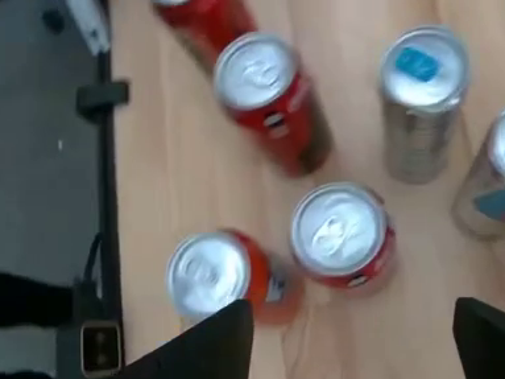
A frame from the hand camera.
> Pick right or left: which way should the silver can near (425,79) move to be centred horizontally in this photo?
[A] left
[B] right
[A]
> Which is it in the photo: is the silver can near (425,79) to the left or to the right of the red can near (261,81)?
[A] left
[B] right
[B]
> If the orange can near (223,270) were picked up and set down at the silver can near (425,79), which way would it have moved across the image: left or right?
[A] left
[B] right
[B]
> The red can near (261,81) is the goal: which vertical direction on screen gets the orange can near (223,270) there?
[A] up
[B] down
[A]
> In the picture, does the path from the silver can near (425,79) to the orange can near (223,270) go down or up?
[A] down
[B] up
[A]
